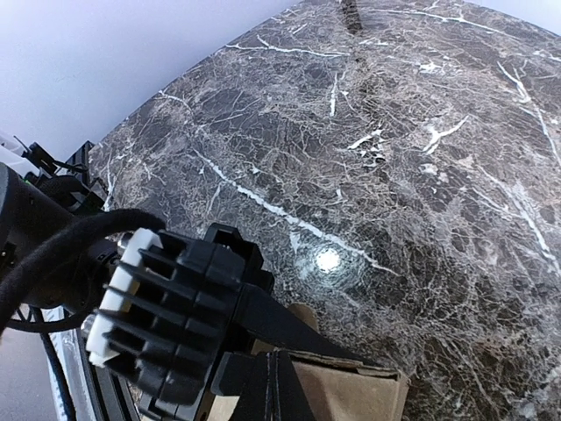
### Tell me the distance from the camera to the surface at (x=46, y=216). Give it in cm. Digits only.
10.8

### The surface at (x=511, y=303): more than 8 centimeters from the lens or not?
Yes.

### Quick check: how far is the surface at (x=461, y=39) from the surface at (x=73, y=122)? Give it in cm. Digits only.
70.3

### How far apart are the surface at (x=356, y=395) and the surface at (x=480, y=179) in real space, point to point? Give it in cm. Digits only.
20.7

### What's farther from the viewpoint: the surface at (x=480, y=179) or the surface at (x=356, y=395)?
surface at (x=480, y=179)

